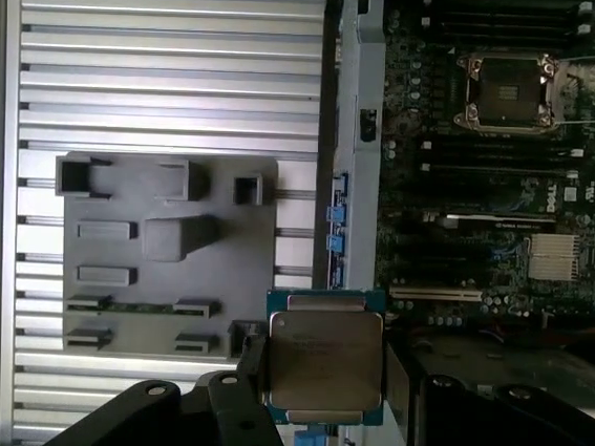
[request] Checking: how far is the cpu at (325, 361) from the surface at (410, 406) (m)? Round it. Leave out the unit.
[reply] 0.04
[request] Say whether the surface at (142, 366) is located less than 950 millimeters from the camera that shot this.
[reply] yes
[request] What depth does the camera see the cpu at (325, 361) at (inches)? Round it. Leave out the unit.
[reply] 6
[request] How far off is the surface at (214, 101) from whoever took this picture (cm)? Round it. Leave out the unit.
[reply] 42
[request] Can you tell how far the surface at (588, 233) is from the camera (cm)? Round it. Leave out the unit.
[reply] 41
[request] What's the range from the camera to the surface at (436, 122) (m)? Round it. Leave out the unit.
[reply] 0.40
